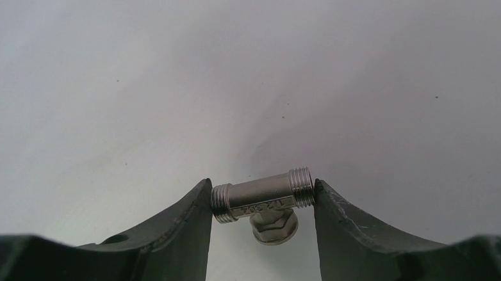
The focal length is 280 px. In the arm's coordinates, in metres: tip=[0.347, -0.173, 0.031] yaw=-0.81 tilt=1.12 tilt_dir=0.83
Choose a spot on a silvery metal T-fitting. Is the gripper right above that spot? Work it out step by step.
Silvery metal T-fitting: at (262, 198)
Going straight down, the gripper lands at: (264, 187)
Offset right in the image: about 0.002 m
Offset up in the image: about -0.007 m
Image right, in the arm's axes = (cos(yaw), sin(yaw)) = (cos(-0.81), sin(-0.81)) = (0.689, -0.724)
Image up, in the arm's axes = (-sin(yaw), cos(yaw)) = (0.724, 0.689)
Move = offset right * image right + offset up * image up = 0.002 * (0.689, -0.724) + (-0.007) * (0.724, 0.689) = (-0.004, -0.006) m
New position = tip + move = (0.347, -0.173) + (-0.004, -0.006) = (0.343, -0.179) m
Distance to move = sqrt((-0.004)^2 + (-0.006)^2) = 0.007 m
Lined up (within 0.02 m)? 0.007 < 0.02, so yes
